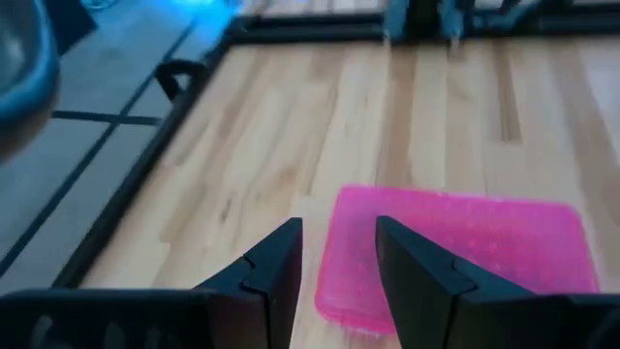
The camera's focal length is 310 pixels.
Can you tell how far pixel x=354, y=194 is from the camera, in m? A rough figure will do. 0.30
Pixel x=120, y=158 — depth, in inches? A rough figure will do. 72
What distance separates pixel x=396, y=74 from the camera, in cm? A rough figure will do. 49
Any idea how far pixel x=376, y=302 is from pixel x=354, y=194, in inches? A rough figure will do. 4
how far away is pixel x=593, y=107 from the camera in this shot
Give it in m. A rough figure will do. 0.39
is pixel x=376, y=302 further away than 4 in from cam yes
